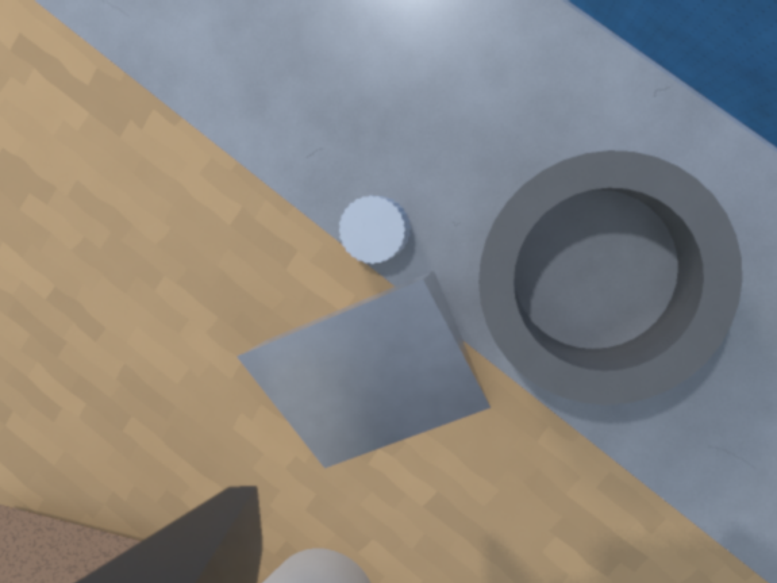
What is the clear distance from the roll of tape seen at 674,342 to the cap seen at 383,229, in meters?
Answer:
0.038
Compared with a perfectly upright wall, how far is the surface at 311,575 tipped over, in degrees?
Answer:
8
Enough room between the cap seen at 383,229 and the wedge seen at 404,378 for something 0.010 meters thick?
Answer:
Yes
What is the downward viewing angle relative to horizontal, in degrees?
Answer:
78
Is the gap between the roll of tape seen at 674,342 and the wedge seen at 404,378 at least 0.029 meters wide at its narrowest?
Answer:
No
